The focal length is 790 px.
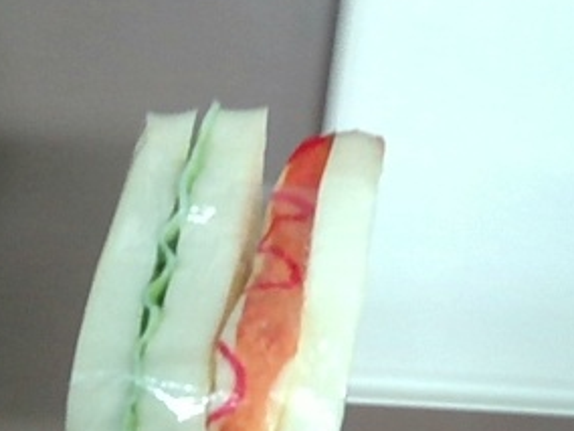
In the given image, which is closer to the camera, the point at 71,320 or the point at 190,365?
the point at 190,365

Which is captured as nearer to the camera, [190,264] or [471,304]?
[190,264]

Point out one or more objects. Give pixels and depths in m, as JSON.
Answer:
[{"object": "wrapped sandwich", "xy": [215, 397], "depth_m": 0.121}]

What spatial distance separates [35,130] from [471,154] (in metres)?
0.24

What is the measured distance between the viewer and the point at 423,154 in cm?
43.7

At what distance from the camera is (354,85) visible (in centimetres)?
42.5

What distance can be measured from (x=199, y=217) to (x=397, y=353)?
0.34 meters

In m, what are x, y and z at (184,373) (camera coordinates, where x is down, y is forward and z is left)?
(0.025, 0.124, 0.016)

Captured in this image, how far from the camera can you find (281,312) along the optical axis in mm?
128

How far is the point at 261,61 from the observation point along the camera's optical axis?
1.376ft

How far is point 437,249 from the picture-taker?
452mm

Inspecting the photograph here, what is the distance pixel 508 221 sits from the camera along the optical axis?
0.45 metres

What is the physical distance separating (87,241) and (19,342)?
7.1 centimetres

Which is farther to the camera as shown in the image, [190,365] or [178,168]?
[178,168]

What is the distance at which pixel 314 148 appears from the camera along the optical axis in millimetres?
150

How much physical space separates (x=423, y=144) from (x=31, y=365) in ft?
0.83

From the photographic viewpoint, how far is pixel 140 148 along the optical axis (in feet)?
0.52

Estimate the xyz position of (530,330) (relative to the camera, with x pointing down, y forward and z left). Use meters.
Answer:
(0.070, 0.470, -0.148)
